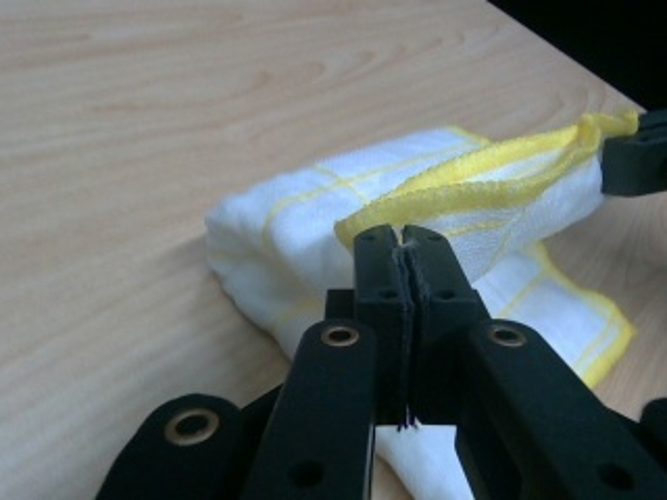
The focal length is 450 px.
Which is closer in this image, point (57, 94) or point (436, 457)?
point (436, 457)

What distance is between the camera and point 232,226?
164mm

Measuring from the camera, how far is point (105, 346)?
147 mm

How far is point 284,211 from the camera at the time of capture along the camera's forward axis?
16.1 cm

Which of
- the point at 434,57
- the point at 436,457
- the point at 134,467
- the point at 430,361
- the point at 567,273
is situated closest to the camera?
the point at 134,467

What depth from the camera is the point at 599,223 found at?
0.263 m

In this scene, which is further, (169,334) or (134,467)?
(169,334)

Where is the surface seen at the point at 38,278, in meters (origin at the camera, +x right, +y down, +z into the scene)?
(-0.099, 0.010, 0.156)

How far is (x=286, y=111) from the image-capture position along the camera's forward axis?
0.250 m

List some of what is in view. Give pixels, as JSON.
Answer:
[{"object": "cloth", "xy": [349, 209]}]

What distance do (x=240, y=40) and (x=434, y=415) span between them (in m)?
0.269

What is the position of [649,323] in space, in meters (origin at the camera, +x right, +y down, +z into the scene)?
(0.160, 0.038, 0.221)

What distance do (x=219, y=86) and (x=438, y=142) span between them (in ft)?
0.404

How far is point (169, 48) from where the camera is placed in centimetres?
25.9

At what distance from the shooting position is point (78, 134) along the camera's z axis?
201 millimetres

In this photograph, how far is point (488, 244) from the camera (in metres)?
0.138

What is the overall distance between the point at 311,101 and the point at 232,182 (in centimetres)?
8.6

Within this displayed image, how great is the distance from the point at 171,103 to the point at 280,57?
0.086 m
